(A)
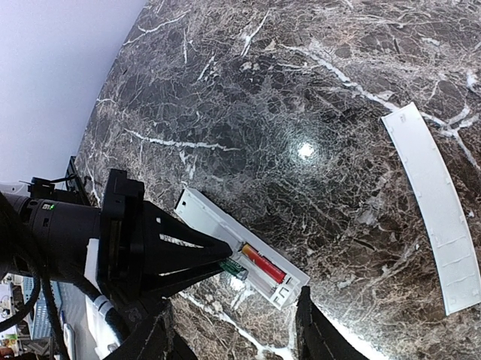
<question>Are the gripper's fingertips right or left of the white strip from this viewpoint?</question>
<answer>Left.</answer>
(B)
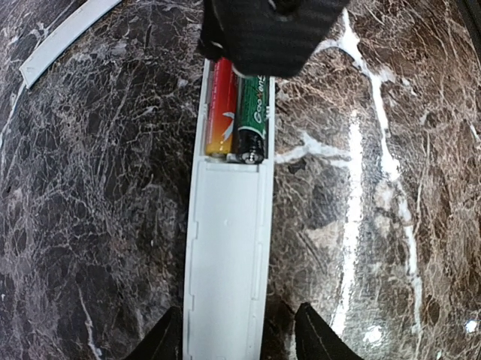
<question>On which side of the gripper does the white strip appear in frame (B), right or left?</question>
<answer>Left.</answer>
